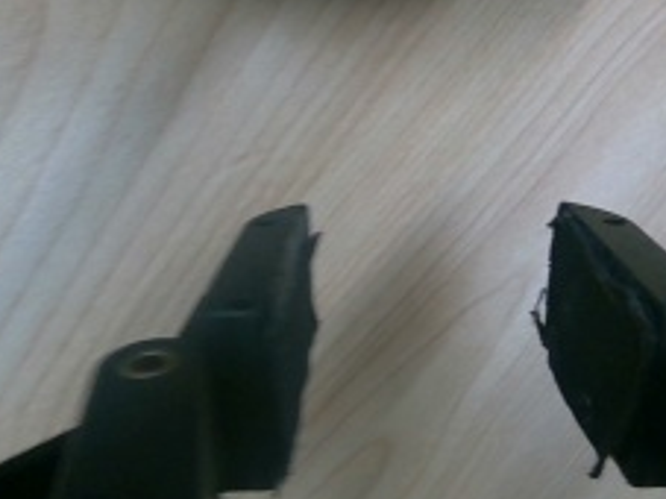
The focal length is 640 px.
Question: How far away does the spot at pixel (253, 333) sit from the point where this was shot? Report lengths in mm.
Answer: 78 millimeters

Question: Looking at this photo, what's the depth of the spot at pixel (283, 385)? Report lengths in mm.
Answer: 82 millimeters

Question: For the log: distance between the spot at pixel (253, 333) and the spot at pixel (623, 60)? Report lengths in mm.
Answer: 113 millimeters

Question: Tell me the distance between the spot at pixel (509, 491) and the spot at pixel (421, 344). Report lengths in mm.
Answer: 39 millimeters

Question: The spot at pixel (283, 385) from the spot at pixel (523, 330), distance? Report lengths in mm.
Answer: 76 millimeters

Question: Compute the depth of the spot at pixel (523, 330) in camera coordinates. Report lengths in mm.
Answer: 140 millimeters

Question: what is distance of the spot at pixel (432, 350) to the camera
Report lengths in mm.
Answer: 140 millimeters

